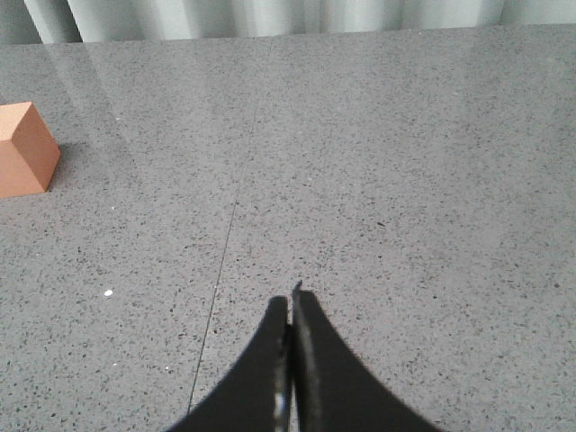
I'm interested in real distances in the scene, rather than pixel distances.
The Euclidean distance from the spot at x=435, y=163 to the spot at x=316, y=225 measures 5.2in.
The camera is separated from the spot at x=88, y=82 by 22.1in.
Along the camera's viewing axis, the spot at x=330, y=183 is 15.6in out.
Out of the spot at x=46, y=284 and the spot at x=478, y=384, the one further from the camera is the spot at x=46, y=284.
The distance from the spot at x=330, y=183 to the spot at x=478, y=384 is 7.8in.
